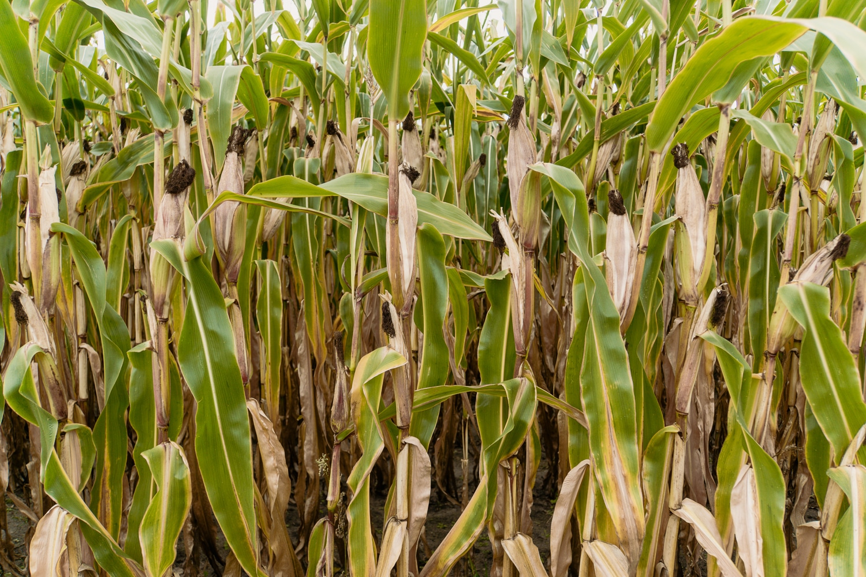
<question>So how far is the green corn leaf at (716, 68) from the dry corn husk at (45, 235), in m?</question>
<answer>1.091 m</answer>
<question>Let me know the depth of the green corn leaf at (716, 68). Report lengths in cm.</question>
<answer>94.9 cm</answer>
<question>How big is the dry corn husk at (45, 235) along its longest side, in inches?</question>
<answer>11.0 in</answer>
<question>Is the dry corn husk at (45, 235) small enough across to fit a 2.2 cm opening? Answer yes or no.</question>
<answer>no</answer>
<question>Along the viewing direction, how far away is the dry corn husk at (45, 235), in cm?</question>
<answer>115.5 cm</answer>
